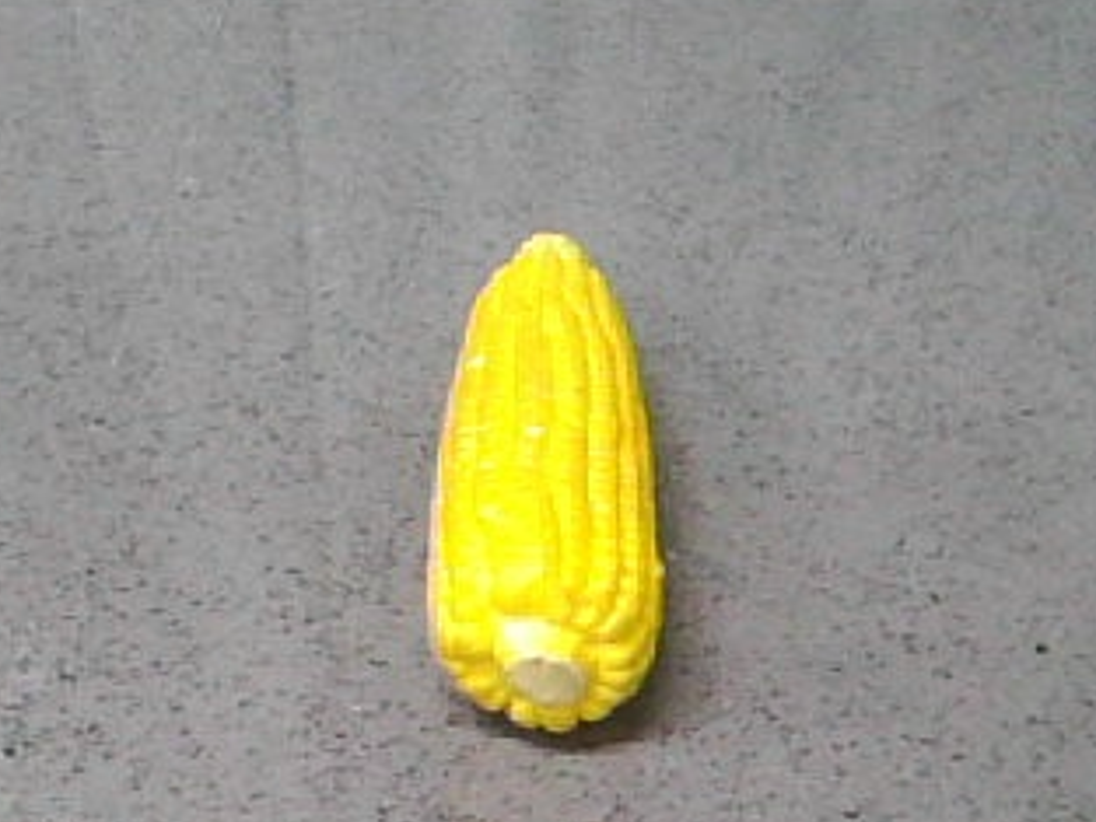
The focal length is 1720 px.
Input: I'm curious how wide the corn at column 544, row 582 is. In millimetres, please. Use a full sentence.
Output: A gripper closing on the corn at column 544, row 582 needs an opening of about 49 mm.
